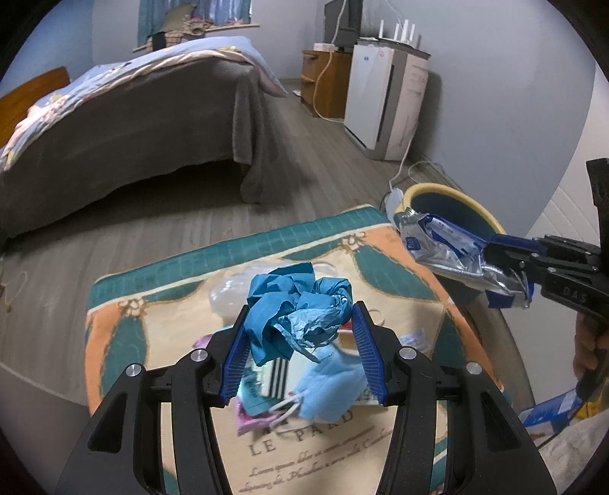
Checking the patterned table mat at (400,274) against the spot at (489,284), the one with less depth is the spot at (489,284).
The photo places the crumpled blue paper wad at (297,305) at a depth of 10.0 cm.
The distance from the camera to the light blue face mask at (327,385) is 17.4 cm.
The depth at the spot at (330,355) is 17.9 cm.
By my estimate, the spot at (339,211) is 75.9 cm from the camera.
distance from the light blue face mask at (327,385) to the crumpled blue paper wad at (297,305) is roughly 11.8 cm
